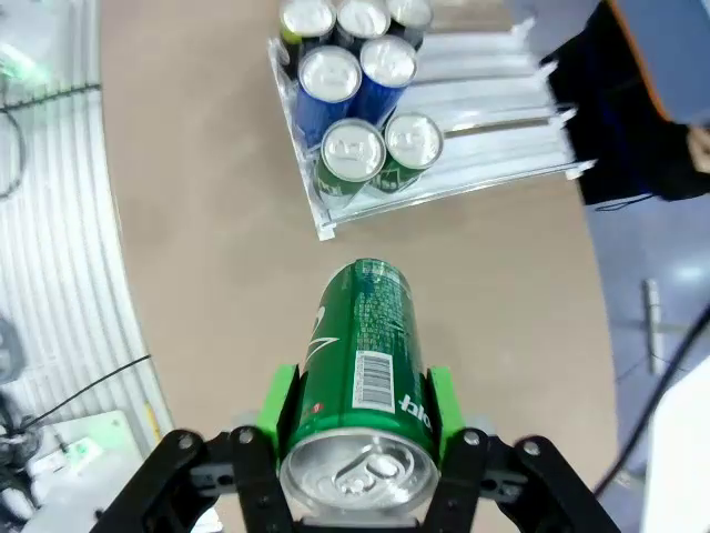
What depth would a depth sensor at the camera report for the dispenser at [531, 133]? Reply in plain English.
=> The distance from the camera to the dispenser at [531, 133] is 0.482 m.
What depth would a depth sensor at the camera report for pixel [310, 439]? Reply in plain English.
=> The distance from the camera to pixel [310, 439] is 0.099 m.
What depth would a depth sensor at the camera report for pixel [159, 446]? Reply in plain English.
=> The distance from the camera to pixel [159, 446] is 0.094 m.
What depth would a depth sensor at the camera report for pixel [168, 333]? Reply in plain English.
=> The distance from the camera to pixel [168, 333] is 0.411 m.
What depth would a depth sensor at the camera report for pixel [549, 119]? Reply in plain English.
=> The distance from the camera to pixel [549, 119] is 0.490 m.
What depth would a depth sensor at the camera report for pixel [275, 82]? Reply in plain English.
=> The distance from the camera to pixel [275, 82] is 0.432 m.
